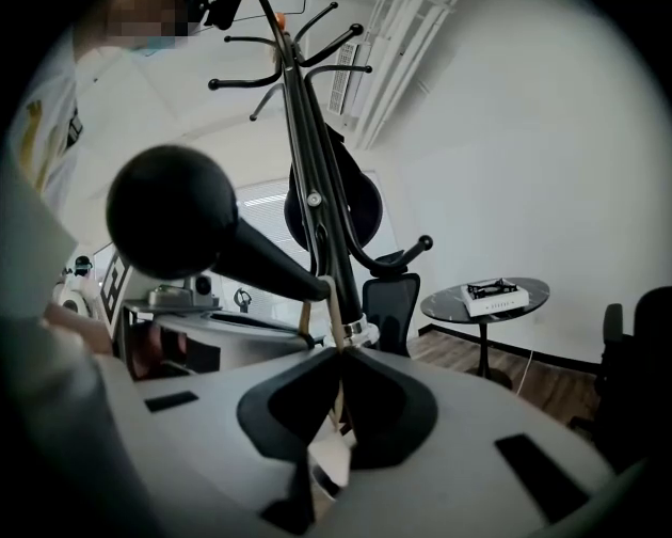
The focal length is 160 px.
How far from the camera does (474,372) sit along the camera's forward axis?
931 mm

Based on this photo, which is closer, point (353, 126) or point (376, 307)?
point (376, 307)

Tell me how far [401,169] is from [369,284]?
169.1 centimetres

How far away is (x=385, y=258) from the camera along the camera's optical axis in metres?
1.209

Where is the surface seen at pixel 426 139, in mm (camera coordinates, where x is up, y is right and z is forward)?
(1422, 980, 1324)

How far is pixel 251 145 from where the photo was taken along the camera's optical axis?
1.737 meters

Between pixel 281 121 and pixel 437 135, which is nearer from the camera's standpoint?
pixel 437 135

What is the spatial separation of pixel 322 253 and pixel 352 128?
2.825 metres

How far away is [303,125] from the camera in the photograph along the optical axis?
13.8cm

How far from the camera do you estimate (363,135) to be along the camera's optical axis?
1.758 meters

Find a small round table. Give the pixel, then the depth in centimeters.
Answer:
(446, 306), 80.5 centimeters

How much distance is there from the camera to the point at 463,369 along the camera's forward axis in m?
1.017

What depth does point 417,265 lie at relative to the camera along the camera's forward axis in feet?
6.350

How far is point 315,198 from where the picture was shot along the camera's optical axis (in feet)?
0.417

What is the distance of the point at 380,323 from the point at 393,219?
1.440m

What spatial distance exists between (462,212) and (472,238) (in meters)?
0.258

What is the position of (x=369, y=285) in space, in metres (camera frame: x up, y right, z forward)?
(-0.135, 0.273, 1.286)
